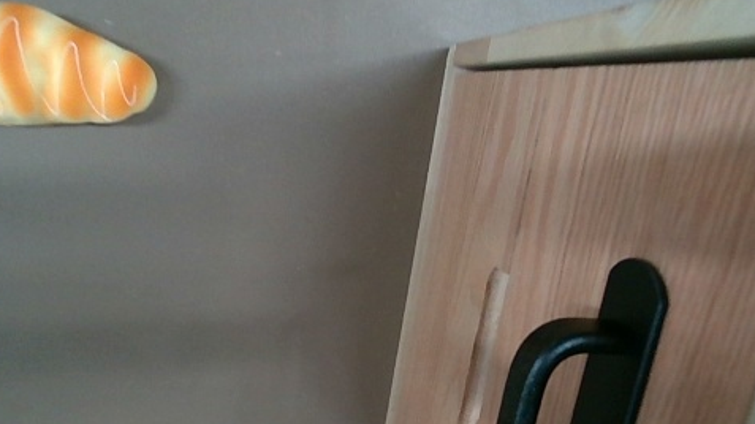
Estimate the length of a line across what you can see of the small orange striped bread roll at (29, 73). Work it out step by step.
True span ≈ 6.1 cm
Endpoints: (29, 7), (29, 124)
Apparent span = 124 − 7 = 117 px
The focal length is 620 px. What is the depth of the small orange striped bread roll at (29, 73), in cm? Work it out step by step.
Distance from the camera = focal length × true span ÷ apparent span = 620 × 6.1 ÷ 117 = 32.3 cm
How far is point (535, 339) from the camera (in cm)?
18.3
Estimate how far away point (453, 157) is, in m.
0.375
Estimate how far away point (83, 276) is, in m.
0.391
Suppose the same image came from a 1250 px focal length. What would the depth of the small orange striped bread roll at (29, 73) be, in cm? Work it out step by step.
Distance from the camera = focal length × true span ÷ apparent span = 1250 × 6.1 ÷ 117 = 65.2 cm
